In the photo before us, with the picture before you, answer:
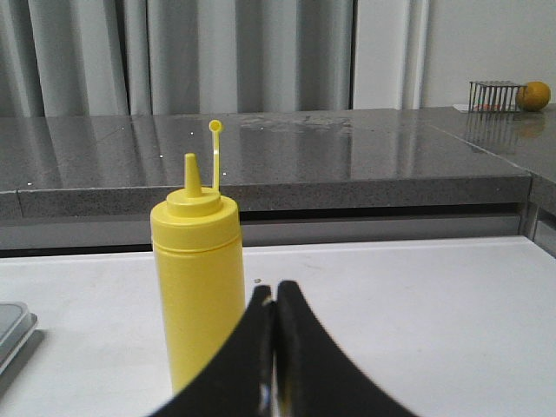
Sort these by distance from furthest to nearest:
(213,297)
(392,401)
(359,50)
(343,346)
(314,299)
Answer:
(359,50) > (314,299) > (343,346) > (213,297) > (392,401)

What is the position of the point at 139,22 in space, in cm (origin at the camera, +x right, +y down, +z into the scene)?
(-33.6, -43.6, 106.6)

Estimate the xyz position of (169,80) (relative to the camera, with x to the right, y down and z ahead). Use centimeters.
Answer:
(-27.8, -31.2, 113.2)

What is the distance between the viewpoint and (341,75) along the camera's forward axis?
113.3cm

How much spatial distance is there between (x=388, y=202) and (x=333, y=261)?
0.365 ft

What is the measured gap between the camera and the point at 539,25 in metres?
1.092

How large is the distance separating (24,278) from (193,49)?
0.791 metres

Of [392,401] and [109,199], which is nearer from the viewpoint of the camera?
[392,401]

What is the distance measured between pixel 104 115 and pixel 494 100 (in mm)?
993

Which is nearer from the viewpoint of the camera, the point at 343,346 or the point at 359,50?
the point at 343,346

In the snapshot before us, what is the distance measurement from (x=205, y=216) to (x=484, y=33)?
108.0cm

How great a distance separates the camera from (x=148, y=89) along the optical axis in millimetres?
1133

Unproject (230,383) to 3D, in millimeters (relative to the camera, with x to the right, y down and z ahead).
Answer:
(-7, 30, 69)

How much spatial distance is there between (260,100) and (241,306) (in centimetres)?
94.9

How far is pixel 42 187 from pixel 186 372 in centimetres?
38.1

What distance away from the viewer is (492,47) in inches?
43.61

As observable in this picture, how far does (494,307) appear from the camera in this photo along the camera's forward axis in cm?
46.2

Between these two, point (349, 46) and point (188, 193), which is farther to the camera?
point (349, 46)

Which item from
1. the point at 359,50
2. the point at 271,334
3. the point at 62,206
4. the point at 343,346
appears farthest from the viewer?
the point at 359,50

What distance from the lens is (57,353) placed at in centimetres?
40.6

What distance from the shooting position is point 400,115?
103.7cm

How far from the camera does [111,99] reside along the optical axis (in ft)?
3.688

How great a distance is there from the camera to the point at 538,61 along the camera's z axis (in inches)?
44.16
